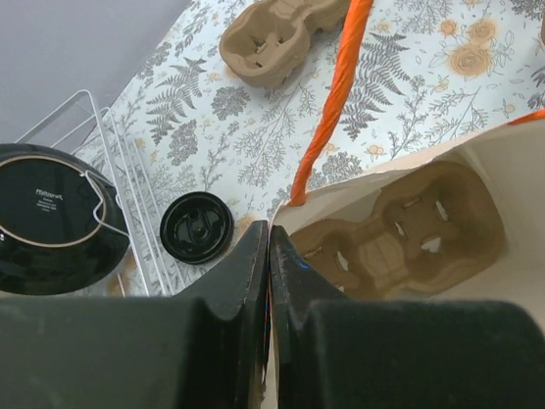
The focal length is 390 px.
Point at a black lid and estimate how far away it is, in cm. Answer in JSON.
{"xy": [197, 222], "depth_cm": 48.7}
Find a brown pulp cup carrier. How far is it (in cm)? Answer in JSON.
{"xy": [265, 44], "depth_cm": 53.2}
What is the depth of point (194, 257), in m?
0.455
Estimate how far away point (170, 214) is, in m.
0.484
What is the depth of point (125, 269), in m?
0.529
